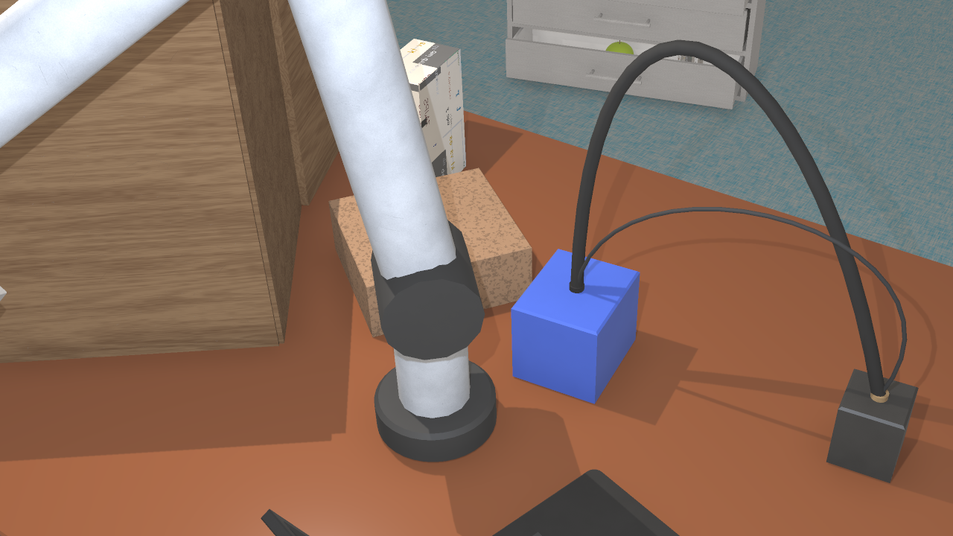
Give me the direct distance from pixel <840, 159> to pixel <370, 321>.
1: 182.9 centimeters
2: 264.8 centimeters
1
distance from camera to pixel <254, 237>?
1: 102.3 centimeters
2: 49.5 centimeters
1
What's the camera's distance to pixel <830, 345>?
1: 76.1 centimeters
2: 107.6 centimeters
2
